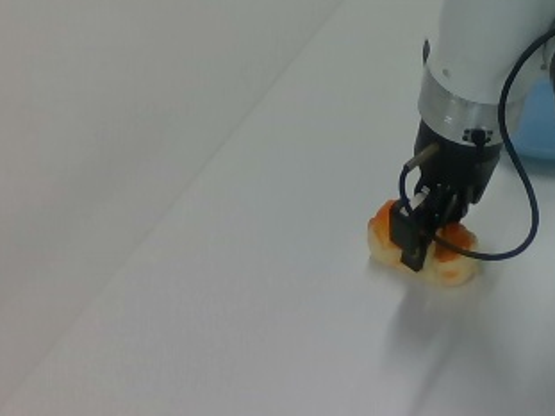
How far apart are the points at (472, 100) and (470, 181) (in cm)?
9.5
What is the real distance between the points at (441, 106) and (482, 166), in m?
0.077
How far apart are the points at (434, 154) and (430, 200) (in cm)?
4.9
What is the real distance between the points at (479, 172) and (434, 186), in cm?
4.1
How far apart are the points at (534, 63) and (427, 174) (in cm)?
14.0
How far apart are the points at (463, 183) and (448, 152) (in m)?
0.036
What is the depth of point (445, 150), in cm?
91.0
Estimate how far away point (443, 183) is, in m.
0.931
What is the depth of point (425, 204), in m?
0.947
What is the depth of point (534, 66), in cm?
87.3
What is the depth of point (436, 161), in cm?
92.1
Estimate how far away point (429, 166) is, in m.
0.929
